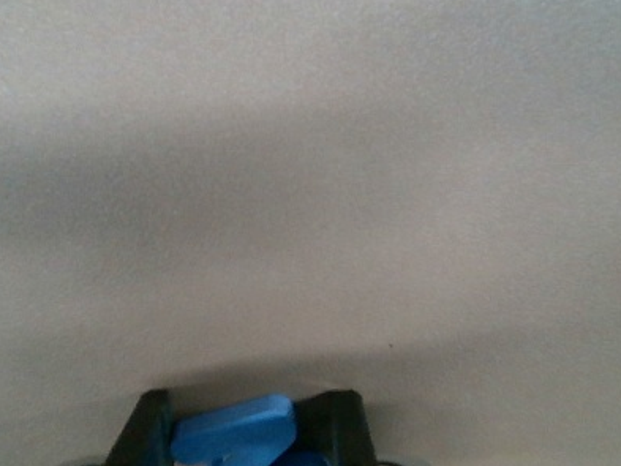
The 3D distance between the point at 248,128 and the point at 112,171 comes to 32mm.
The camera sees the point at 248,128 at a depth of 135mm.
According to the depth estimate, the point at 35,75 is 130mm from the camera.
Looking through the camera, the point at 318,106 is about 134mm away.
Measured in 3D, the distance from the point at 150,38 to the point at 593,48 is 95mm.
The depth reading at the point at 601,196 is 141mm.
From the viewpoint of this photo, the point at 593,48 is 131mm away.
